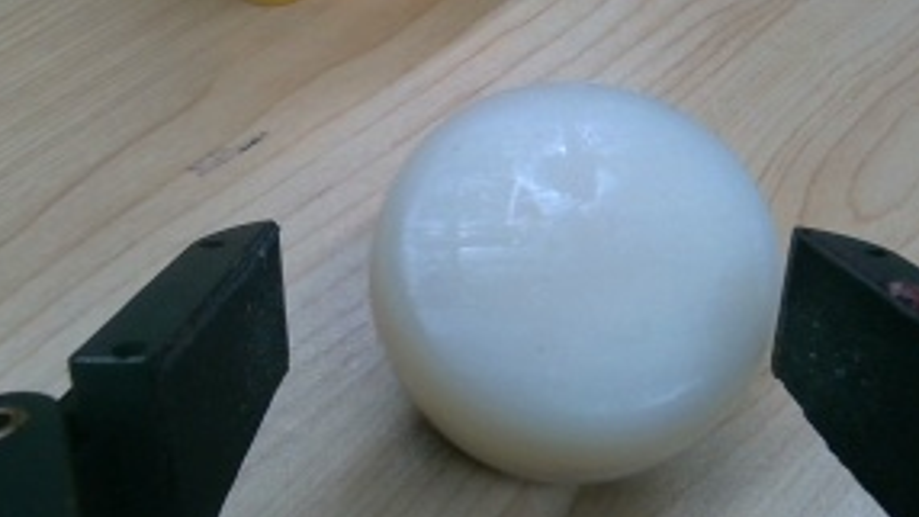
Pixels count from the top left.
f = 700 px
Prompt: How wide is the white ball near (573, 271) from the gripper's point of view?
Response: Maybe 6.0 cm.

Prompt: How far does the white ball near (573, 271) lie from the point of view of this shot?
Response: Its depth is about 10.1 cm.

